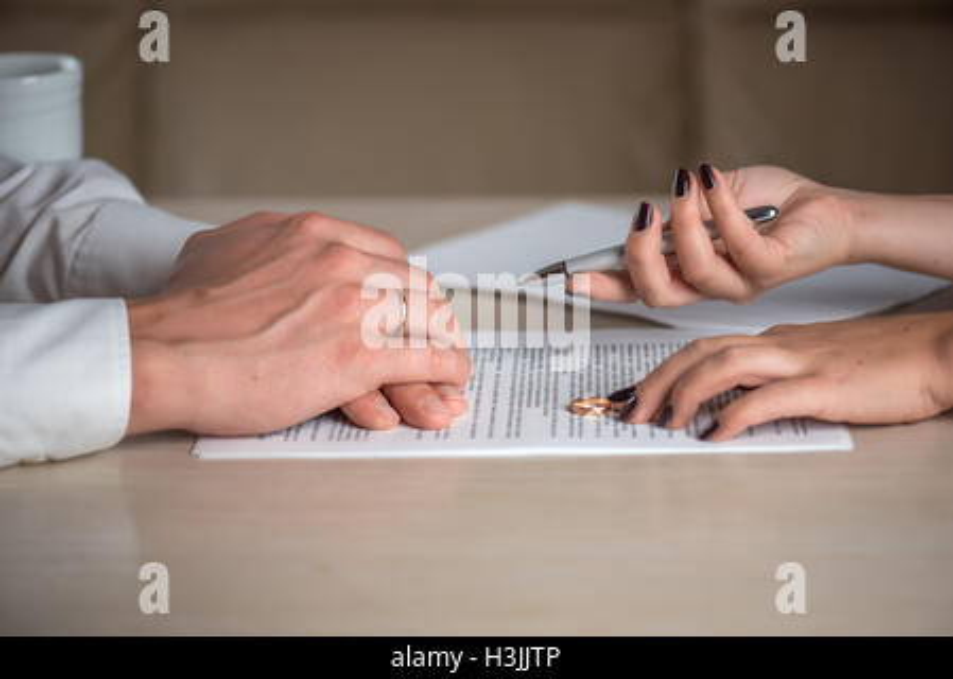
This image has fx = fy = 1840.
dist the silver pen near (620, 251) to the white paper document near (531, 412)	11.3 cm
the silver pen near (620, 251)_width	1.1 cm
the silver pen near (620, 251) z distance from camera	87.2 cm
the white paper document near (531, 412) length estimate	28.0 cm
